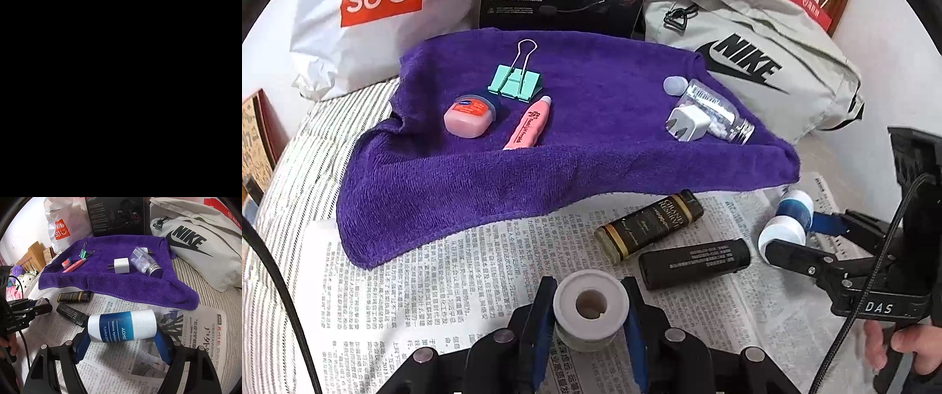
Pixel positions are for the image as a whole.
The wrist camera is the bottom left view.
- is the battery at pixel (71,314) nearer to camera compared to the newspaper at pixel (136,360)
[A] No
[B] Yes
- [A] No
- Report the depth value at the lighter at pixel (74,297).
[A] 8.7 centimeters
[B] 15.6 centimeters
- [B] 15.6 centimeters
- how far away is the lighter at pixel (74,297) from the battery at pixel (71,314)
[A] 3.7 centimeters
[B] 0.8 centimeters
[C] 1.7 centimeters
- [A] 3.7 centimeters
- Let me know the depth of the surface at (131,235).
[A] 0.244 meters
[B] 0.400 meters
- [A] 0.244 meters
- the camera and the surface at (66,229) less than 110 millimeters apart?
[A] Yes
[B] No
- [B] No
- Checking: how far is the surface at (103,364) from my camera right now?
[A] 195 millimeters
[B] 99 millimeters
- [B] 99 millimeters
